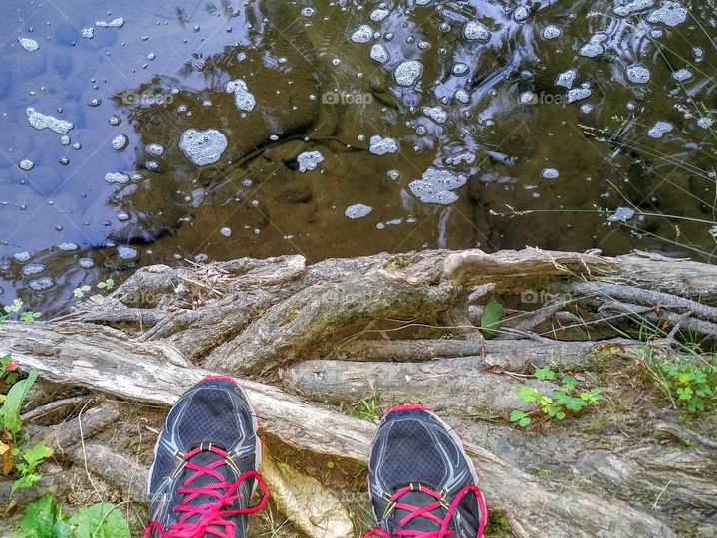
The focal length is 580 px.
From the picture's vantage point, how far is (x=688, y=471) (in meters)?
1.73

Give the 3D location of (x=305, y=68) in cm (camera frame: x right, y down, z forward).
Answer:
(-31, -116, 331)

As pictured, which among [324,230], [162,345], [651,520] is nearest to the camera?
[651,520]

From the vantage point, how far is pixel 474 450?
1.84 m

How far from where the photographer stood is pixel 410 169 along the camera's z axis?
308 cm

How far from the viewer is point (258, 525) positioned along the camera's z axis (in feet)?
6.00

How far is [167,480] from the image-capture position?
1.78m

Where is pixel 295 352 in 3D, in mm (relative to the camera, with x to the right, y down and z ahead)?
(-227, 297, 2049)

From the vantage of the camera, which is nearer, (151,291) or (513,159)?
(151,291)

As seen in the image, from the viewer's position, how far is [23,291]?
287 centimetres

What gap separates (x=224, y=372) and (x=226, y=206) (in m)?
1.24

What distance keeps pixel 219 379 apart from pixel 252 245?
1.17m

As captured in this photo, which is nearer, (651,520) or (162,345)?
(651,520)

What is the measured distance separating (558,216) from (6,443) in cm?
262

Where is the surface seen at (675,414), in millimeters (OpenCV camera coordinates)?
(964, 445, 1815)

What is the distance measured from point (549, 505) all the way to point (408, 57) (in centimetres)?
248

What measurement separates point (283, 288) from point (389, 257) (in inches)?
18.3

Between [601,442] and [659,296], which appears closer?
[601,442]

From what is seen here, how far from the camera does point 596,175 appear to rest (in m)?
3.06

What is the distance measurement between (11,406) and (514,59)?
295 centimetres

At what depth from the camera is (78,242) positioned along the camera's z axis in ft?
9.65

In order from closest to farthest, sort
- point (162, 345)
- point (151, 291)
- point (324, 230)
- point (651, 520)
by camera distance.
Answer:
point (651, 520) < point (162, 345) < point (151, 291) < point (324, 230)

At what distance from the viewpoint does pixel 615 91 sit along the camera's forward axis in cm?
318
